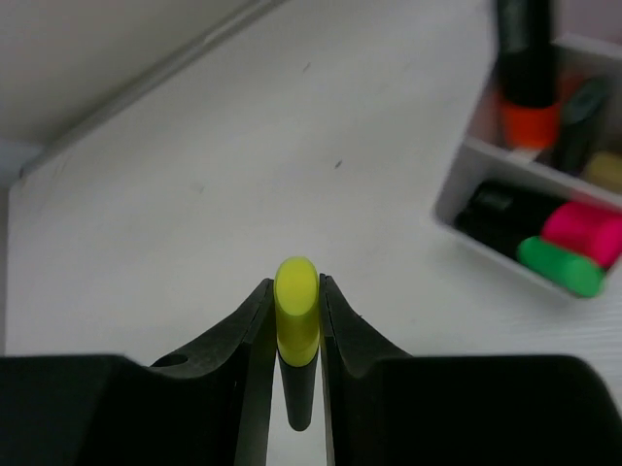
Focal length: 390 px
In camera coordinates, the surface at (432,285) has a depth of 29.3 centimetres.
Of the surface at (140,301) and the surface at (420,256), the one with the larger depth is the surface at (140,301).
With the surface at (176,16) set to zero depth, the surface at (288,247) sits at -8.5 centimetres.
